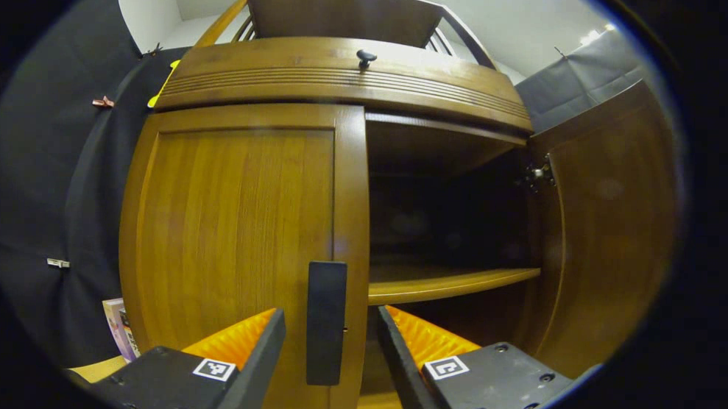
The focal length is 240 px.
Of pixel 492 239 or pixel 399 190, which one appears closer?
pixel 492 239

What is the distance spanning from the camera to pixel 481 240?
44.2 centimetres

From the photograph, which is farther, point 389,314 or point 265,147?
point 265,147

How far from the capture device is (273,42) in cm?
24.8

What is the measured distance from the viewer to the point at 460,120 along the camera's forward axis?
0.279 metres

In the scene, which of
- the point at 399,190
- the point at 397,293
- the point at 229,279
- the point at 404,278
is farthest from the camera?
the point at 399,190

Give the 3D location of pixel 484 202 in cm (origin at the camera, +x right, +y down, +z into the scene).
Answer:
(24.8, -0.2, 43.8)

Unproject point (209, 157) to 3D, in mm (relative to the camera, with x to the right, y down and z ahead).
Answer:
(-157, -54, 199)

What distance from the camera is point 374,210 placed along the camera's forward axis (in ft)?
2.002

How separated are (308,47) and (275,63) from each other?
0.061m

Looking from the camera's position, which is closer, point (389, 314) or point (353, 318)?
point (389, 314)

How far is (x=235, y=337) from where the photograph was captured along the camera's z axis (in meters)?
0.095

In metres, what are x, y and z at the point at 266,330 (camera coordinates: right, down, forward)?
(-0.053, 0.084, 0.110)

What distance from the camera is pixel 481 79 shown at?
0.987ft

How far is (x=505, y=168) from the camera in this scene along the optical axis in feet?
1.209

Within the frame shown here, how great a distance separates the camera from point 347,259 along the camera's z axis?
0.678 ft

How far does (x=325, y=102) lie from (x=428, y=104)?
0.409 feet

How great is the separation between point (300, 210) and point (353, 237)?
0.056 meters

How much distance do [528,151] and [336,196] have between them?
31.8 cm

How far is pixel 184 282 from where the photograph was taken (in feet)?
0.557

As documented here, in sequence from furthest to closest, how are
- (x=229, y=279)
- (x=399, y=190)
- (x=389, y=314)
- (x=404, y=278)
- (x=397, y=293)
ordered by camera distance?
(x=399, y=190) → (x=404, y=278) → (x=397, y=293) → (x=229, y=279) → (x=389, y=314)

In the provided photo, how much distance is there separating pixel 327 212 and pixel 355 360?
0.173 meters

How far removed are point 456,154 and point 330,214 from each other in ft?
0.937
